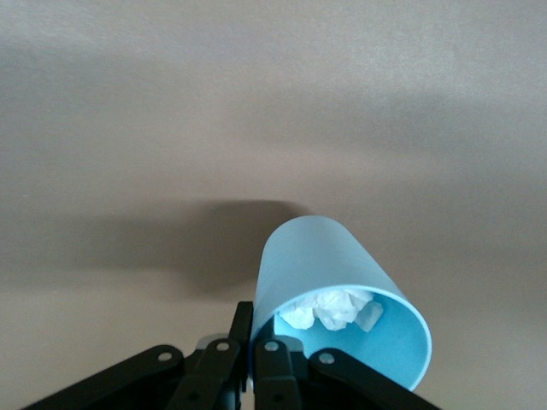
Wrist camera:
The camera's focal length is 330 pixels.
Weighing point 377,377 against point 70,260 for camera distance, the nearer is point 377,377.
The segment joining point 377,377 and point 95,350 has a length of 9 in.
Along the camera's viewing axis, point 121,371 is 4 in out.
The distance between the lens and point 192,144 is 8 in.
From the lens, point 95,350 is about 10 in away.
The depth of point 61,280 is 9 in.
